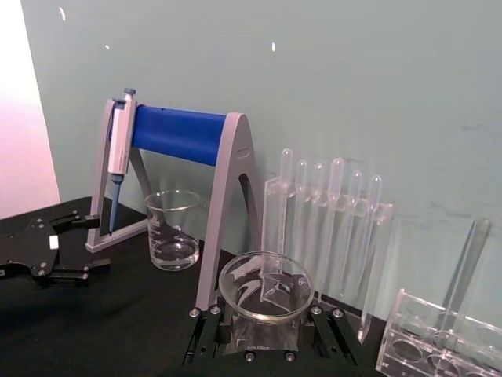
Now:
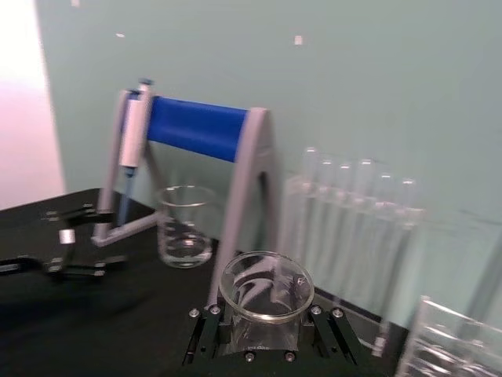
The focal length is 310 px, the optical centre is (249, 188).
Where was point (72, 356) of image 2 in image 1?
[61, 357]
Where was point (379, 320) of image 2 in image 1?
[360, 314]
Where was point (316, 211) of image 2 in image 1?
[297, 211]
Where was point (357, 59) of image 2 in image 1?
[328, 64]
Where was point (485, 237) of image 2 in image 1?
[453, 229]
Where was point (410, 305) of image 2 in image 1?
[388, 298]
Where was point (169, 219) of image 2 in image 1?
[158, 223]
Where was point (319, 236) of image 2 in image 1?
[301, 235]
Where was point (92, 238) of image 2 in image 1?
[86, 244]
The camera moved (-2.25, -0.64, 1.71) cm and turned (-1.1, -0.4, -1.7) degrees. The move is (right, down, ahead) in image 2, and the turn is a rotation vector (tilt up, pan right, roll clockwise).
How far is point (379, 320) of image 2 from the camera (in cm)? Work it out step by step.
Same point in image 1: (360, 314)
Lens distortion: small
With the camera's turn undone = (360, 314) rotated by (1.1, 0.4, 1.7) degrees = (358, 311)
Parallax in x = 358 - 379 = -21 px
Pixels from centre = 358 - 249 = 109 px
Depth = (focal length · move right - pixels from centre · move ahead) / parallax = (310 · (-2.25) - 109 · 1.71) / (-21) = (-697.5 - 186.39) / (-21) = -883.89 / (-21) = 42.1 cm
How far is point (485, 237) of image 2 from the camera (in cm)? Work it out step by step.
Same point in image 1: (453, 229)
Lens distortion: small
With the camera's turn undone = (453, 229) rotated by (1.1, 0.4, 1.7) degrees = (454, 229)
Parallax in x = 454 - 485 = -31 px
Pixels from centre = 454 - 249 = 205 px
Depth = (focal length · move right - pixels from centre · move ahead) / parallax = (310 · (-2.25) - 205 · 1.71) / (-31) = (-697.5 - 350.55) / (-31) = -1048.05 / (-31) = 33.8 cm
